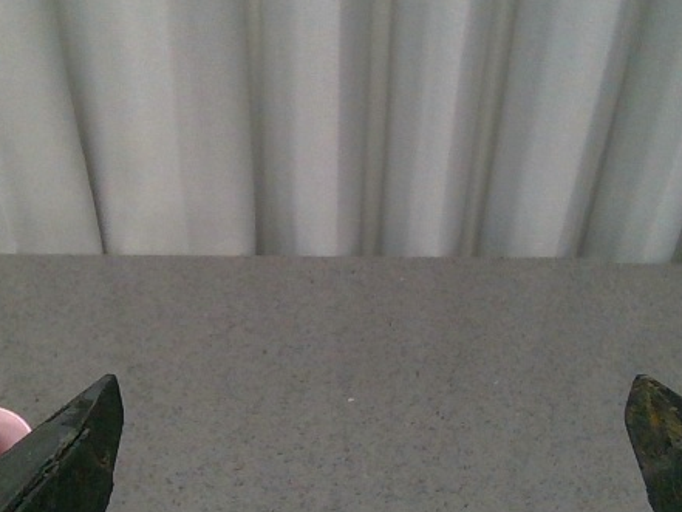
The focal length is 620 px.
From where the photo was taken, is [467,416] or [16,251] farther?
[16,251]

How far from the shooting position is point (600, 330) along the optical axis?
60.4 centimetres

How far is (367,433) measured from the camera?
18.77 inches

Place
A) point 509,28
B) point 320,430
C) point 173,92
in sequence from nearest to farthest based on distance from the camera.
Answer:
point 320,430, point 173,92, point 509,28

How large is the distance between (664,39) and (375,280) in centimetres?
38.3

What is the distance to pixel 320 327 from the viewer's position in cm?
59.1

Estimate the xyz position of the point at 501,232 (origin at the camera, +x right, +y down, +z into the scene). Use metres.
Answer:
(0.193, -0.028, 0.752)

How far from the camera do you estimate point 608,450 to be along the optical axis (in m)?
0.472

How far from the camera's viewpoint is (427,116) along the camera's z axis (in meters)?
0.653

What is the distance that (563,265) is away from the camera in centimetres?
71.0

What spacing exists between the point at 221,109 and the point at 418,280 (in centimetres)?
27.4

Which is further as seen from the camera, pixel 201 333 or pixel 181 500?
pixel 201 333

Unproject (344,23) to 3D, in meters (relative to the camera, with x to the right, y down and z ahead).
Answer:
(0.003, -0.221, 0.583)

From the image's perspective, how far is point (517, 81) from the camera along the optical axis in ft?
2.171

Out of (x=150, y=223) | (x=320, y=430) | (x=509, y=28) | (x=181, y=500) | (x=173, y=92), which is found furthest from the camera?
(x=150, y=223)

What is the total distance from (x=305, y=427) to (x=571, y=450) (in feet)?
0.662

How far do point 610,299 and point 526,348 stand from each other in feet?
0.461

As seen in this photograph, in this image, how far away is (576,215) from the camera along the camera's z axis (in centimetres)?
71.8

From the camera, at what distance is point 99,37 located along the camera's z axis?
584mm

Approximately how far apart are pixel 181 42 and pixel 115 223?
23.5 cm

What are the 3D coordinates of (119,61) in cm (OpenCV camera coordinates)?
(-21.7, -19.2, 59.2)

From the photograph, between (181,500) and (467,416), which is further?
(467,416)

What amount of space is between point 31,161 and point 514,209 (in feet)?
1.762
